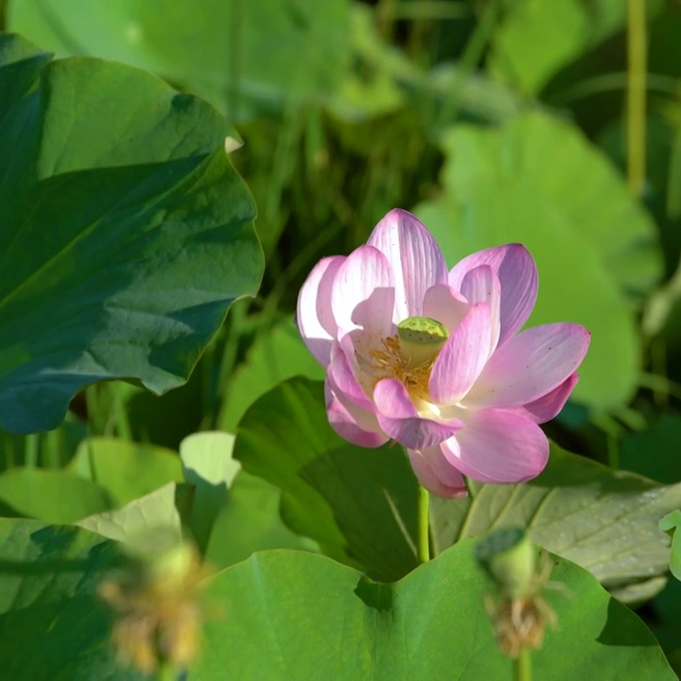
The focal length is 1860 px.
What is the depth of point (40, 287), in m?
1.463
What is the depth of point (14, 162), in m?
1.498
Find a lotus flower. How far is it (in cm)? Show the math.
Pixel: (440, 356)
Edge pixels: (319, 261), (549, 445)
Span in pixels = sqrt((549 - 319)^2 + (445 - 261)^2) = 295 px
Actual span: about 20.9 cm
Distance = focal length * actual span / span in pixels = 1860 * 20.9 / 295 = 131.8 cm
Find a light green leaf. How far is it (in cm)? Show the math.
Pixel: (408, 625)
Edge pixels: (207, 621), (654, 640)
Span in pixels = sqrt((654 - 207)^2 + (640 - 621)^2) = 447 px
Actual span: about 31.4 cm
Distance = focal length * actual span / span in pixels = 1860 * 31.4 / 447 = 130.7 cm
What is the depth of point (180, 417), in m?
1.929
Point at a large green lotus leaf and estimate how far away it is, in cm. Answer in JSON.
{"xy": [388, 498], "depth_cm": 145.7}
